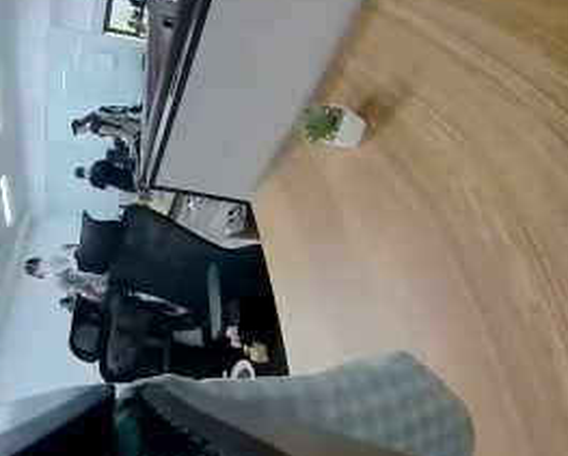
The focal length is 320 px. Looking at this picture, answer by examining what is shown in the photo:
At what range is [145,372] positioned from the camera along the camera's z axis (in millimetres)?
1369

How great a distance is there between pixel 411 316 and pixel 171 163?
1.735ft

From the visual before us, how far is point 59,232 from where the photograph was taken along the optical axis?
209.27 inches

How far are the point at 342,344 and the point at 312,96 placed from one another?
44.7 cm

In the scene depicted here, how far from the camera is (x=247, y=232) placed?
1910 mm

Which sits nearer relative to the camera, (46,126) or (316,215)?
(316,215)

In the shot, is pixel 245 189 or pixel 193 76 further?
pixel 245 189

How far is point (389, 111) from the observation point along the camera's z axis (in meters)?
0.487

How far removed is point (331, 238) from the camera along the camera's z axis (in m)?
0.544

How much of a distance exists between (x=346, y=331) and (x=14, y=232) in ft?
22.470

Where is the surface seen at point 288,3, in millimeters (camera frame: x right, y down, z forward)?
(35, -369, 510)

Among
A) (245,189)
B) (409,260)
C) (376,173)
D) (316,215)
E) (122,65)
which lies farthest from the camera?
(122,65)

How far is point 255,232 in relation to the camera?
1.921 metres

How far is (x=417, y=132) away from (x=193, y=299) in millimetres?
1240

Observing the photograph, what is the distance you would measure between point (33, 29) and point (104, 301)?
4.852 metres

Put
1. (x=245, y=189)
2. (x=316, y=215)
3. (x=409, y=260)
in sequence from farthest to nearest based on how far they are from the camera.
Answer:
(x=245, y=189) → (x=316, y=215) → (x=409, y=260)

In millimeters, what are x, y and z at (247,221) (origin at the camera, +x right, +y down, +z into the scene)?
(-201, -37, 1873)

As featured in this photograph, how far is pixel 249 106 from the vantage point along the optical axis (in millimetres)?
629

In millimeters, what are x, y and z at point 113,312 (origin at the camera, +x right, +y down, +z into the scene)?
(-802, 428, 1410)

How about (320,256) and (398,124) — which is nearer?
(398,124)

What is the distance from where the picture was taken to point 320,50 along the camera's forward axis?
591 mm

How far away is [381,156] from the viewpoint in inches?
19.22

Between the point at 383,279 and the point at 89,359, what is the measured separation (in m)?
1.319
